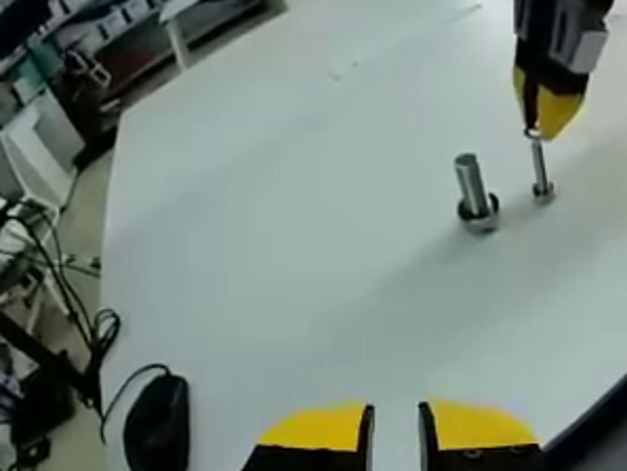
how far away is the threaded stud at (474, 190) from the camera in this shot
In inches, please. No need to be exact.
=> 13 in, roughly.
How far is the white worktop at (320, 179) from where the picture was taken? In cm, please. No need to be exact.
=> It's roughly 50 cm from the lens.
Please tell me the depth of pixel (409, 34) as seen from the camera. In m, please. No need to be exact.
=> Estimated at 0.69 m.
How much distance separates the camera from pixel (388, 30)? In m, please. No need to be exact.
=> Depth: 0.74 m.
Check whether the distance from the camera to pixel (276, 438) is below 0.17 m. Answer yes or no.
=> yes
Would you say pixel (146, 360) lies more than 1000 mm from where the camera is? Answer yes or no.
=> no
